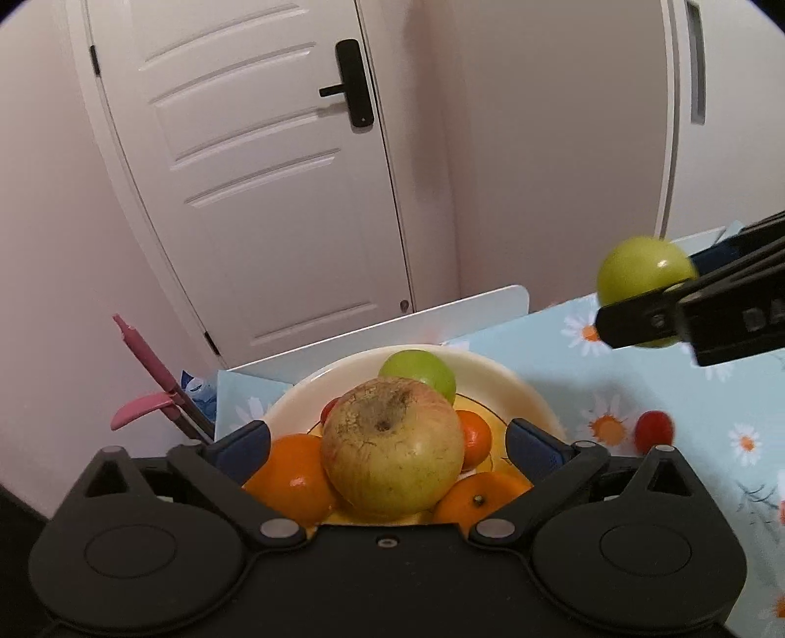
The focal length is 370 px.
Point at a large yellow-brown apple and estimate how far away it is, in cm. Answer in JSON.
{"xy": [393, 437], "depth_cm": 15.7}
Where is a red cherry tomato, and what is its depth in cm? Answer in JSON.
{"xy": [655, 426], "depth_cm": 18.7}
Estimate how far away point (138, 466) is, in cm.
7.8
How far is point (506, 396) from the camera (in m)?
0.233
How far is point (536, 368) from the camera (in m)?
0.275
